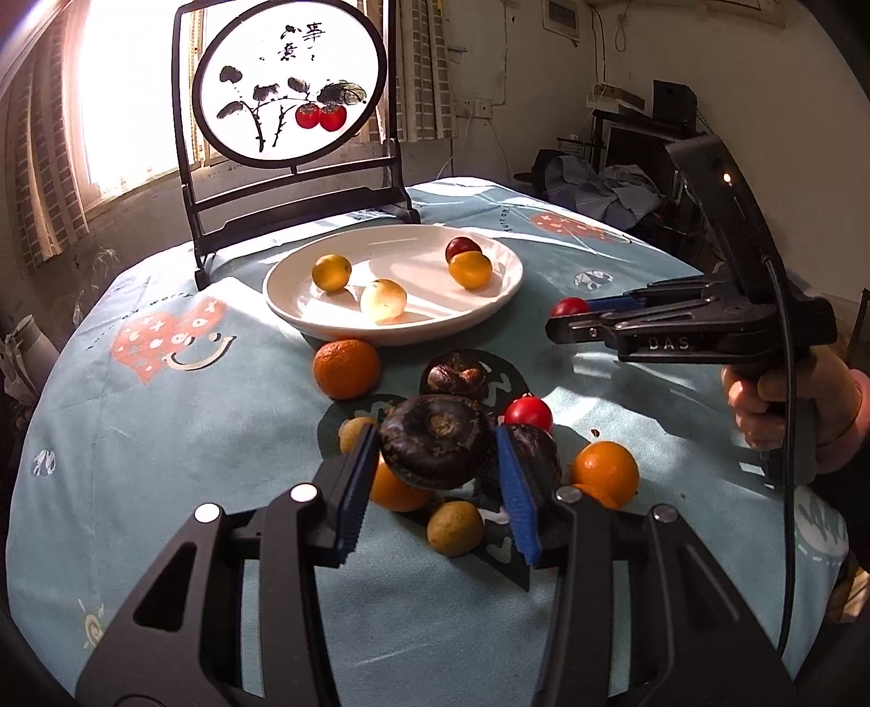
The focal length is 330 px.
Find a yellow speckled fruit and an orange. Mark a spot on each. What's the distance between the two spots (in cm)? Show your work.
Yellow speckled fruit: at (330, 273), depth ~ 30.8 cm
Orange: at (346, 369), depth ~ 20.7 cm
Difference across the image ~ 9.5 cm
Depth difference = 30.8 - 20.7 = 10.1 cm
Total distance = sqrt(difference across the image**2 + depth difference**2) = sqrt(9.5**2 + 10.1**2) = 13.9 cm
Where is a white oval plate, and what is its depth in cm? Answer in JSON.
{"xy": [403, 254], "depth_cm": 40.8}
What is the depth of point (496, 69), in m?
1.032
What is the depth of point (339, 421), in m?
0.209
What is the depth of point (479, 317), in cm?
24.5
